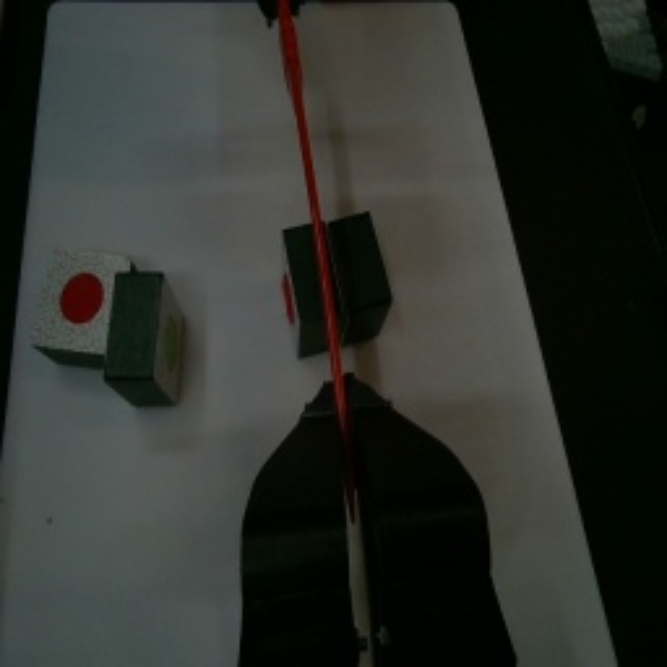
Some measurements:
[request] How far away from the viewer does the point at [37, 488] sit?
[reply] About 16.6cm
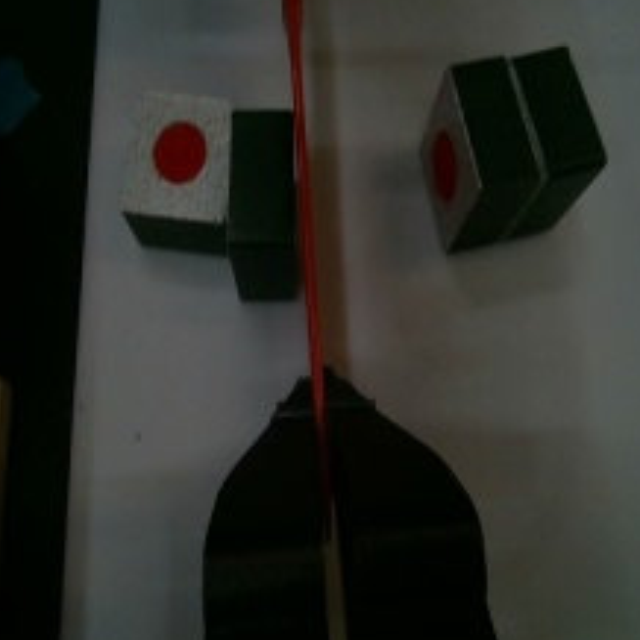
[request] How far away from the viewer does the point at [424, 359] sit?
[reply] About 14.8cm
